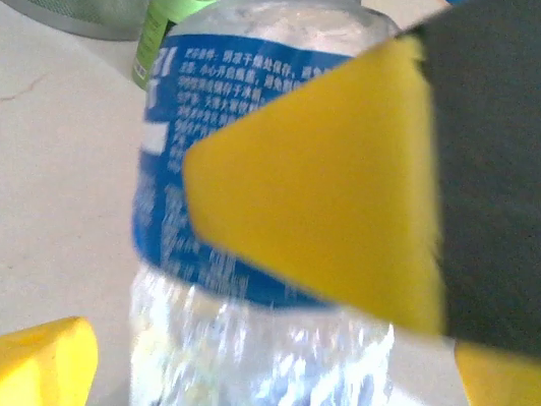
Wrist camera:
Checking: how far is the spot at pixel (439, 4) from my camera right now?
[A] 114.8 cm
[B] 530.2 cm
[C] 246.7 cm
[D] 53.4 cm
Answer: [D] 53.4 cm
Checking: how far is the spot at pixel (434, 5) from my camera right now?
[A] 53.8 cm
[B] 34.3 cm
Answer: [A] 53.8 cm
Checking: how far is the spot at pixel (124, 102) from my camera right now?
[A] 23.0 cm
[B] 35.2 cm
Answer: [B] 35.2 cm
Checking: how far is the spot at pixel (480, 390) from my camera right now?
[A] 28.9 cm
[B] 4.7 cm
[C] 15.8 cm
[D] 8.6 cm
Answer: [D] 8.6 cm
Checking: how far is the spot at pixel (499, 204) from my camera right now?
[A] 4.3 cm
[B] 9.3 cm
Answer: [A] 4.3 cm
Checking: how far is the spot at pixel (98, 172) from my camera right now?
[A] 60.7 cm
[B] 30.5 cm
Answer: [B] 30.5 cm
